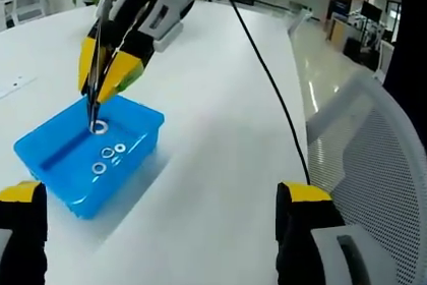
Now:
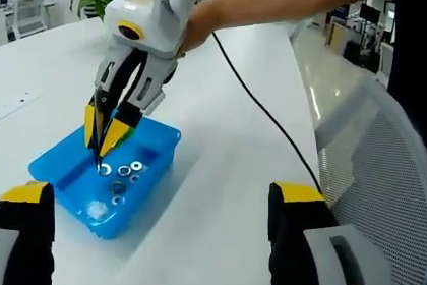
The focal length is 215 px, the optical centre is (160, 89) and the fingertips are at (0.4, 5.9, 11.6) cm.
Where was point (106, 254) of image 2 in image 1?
[84, 234]
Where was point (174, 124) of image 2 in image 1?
[158, 108]
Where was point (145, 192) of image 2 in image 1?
[127, 174]
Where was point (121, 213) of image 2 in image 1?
[100, 193]
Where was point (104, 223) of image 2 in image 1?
[83, 201]
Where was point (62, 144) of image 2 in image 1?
[48, 123]
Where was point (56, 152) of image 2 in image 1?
[44, 131]
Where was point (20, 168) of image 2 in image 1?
[8, 148]
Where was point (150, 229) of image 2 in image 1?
[130, 211]
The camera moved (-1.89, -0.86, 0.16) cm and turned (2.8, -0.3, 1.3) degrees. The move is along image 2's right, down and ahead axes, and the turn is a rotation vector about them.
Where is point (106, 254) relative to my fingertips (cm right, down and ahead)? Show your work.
Match in image 1: (84, 234)
Lens distortion: too large to triangulate
Depth ≈ 17.0 cm
Right of the camera ≈ -5.6 cm
Down from the camera ≈ 17.3 cm
From the fingertips = (right, down, depth) − fingertips = (-5.6, 17.3, 17.0) − (0.4, 5.9, 11.6) = (-6.0, 11.4, 5.4) cm
Would closing now pinch that exact spot? no
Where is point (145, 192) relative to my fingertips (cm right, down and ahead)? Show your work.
Match in image 1: (127, 174)
Lens distortion: too large to triangulate
Depth ≈ 23.4 cm
Right of the camera ≈ -1.7 cm
Down from the camera ≈ 12.3 cm
From the fingertips = (right, down, depth) − fingertips = (-1.7, 12.3, 23.4) − (0.4, 5.9, 11.6) = (-2.1, 6.4, 11.8) cm
Would closing now pinch that exact spot? no
